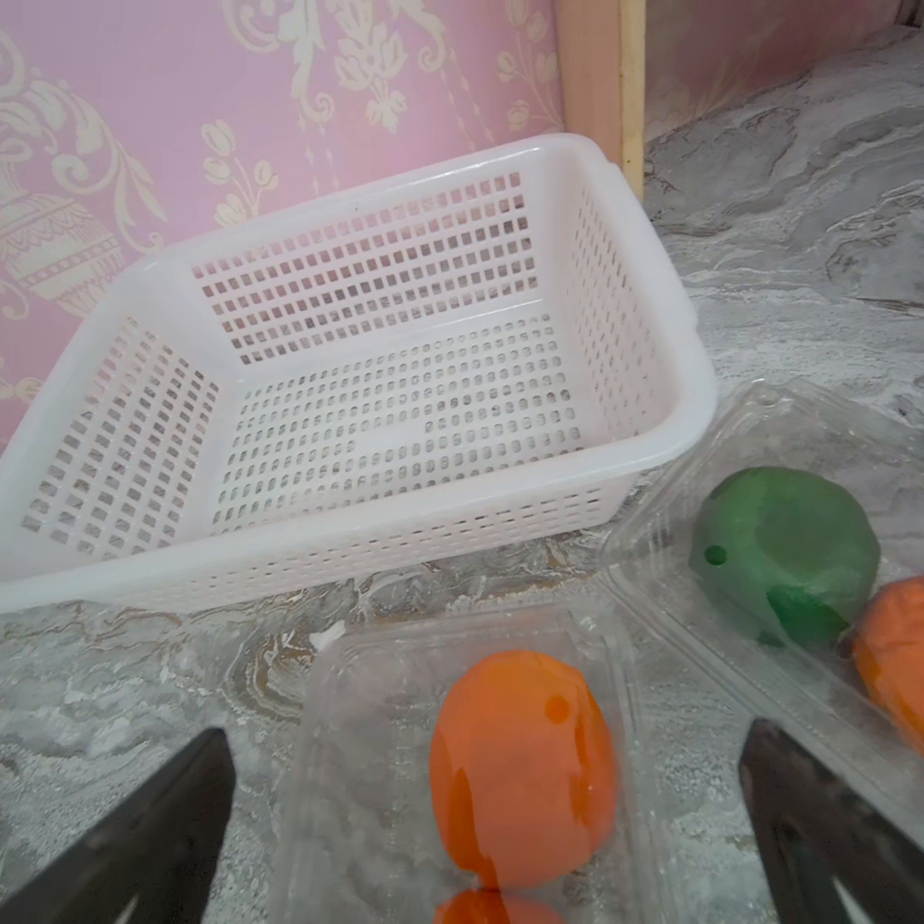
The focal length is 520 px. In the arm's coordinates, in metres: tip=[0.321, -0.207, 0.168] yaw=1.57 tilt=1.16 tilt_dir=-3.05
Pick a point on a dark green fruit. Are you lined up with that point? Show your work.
Dark green fruit: pixel (784, 556)
Where the gripper would land if lowered straight down: (545, 814)
Offset right in the image ~ 0.101 m
Offset up in the image ~ 0.081 m
Image right, in the arm's axes = (cos(yaw), sin(yaw)) = (cos(1.57), sin(1.57)) = (0.001, 1.000)
Image up, in the arm's axes = (-sin(yaw), cos(yaw)) = (-1.000, 0.001)
Move = offset right * image right + offset up * image up = 0.101 * (0.001, 1.000) + 0.081 * (-1.000, 0.001) = (-0.081, 0.101) m
Goal = tip + move = (0.321, -0.207) + (-0.081, 0.101) = (0.240, -0.106) m
Distance to move = sqrt((-0.081)**2 + 0.101**2) = 0.129 m
Lined up (within 0.02 m)? 0.129 >= 0.02, so no
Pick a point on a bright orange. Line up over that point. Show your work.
Bright orange: pixel (522, 761)
Where the gripper would land if lowered straight down: (545, 814)
Offset right in the image ~ -0.006 m
Offset up in the image ~ 0.014 m
Image right, in the arm's axes = (cos(yaw), sin(yaw)) = (cos(1.57), sin(1.57)) = (0.001, 1.000)
Image up, in the arm's axes = (-sin(yaw), cos(yaw)) = (-1.000, 0.001)
Move = offset right * image right + offset up * image up = -0.006 * (0.001, 1.000) + 0.014 * (-1.000, 0.001) = (-0.014, -0.006) m
Goal = tip + move = (0.321, -0.207) + (-0.014, -0.006) = (0.307, -0.213) m
Distance to move = sqrt((-0.014)**2 + (-0.006)**2) = 0.015 m
Lined up before the move (within 0.02 m)? 0.015 < 0.02, so yes
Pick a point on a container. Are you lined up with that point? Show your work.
Container: pixel (394, 376)
Where the gripper would land if lowered straight down: (545, 814)
Offset right in the image ~ -0.103 m
Offset up in the image ~ 0.273 m
Image right, in the arm's axes = (cos(yaw), sin(yaw)) = (cos(1.57), sin(1.57)) = (0.001, 1.000)
Image up, in the arm's axes = (-sin(yaw), cos(yaw)) = (-1.000, 0.001)
Move = offset right * image right + offset up * image up = -0.103 * (0.001, 1.000) + 0.273 * (-1.000, 0.001) = (-0.273, -0.103) m
Goal = tip + move = (0.321, -0.207) + (-0.273, -0.103) = (0.048, -0.310) m
Distance to move = sqrt((-0.273)**2 + (-0.103)**2) = 0.292 m
Lined up (within 0.02 m)? 0.292 >= 0.02, so no
